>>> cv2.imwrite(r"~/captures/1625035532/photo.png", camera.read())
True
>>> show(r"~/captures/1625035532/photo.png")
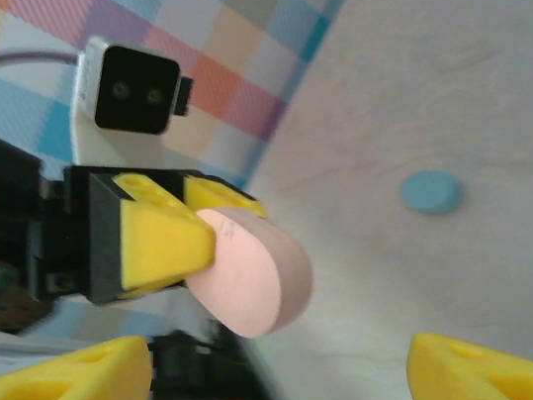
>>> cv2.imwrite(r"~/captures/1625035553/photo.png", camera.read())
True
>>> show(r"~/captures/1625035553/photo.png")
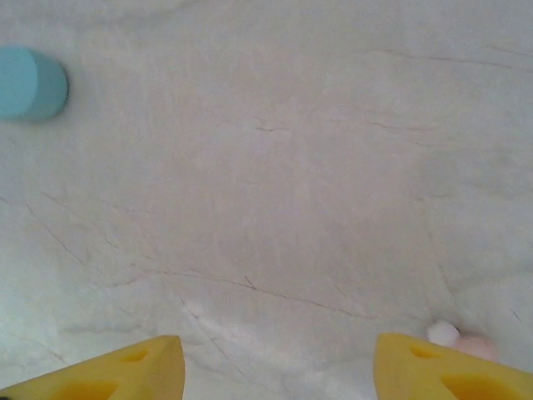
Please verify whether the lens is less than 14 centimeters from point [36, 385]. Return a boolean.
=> True
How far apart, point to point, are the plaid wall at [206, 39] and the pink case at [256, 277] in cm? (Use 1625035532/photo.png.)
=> 61.9 centimeters
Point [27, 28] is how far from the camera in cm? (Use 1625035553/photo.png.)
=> 24.7 centimeters
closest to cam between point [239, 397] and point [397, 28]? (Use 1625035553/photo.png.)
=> Point [397, 28]
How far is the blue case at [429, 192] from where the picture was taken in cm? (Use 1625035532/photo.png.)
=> 38.3 centimeters
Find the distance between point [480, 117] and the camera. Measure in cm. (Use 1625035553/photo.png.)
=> 16.0 centimeters
